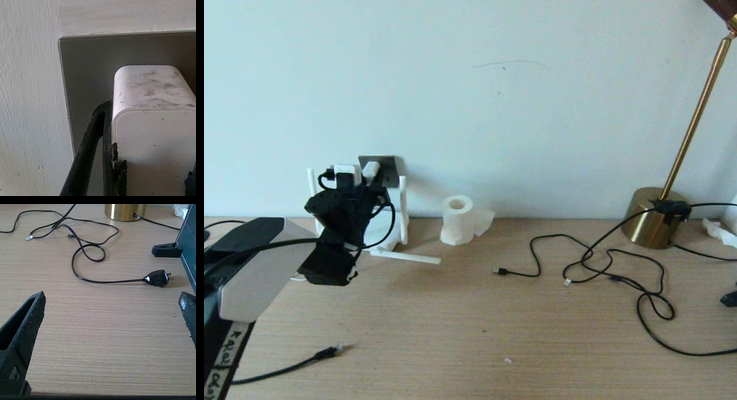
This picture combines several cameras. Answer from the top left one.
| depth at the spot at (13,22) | 14.2 cm |
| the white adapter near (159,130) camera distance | 9.8 cm |
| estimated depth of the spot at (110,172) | 9.1 cm |
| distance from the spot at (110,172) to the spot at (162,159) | 2.1 cm |
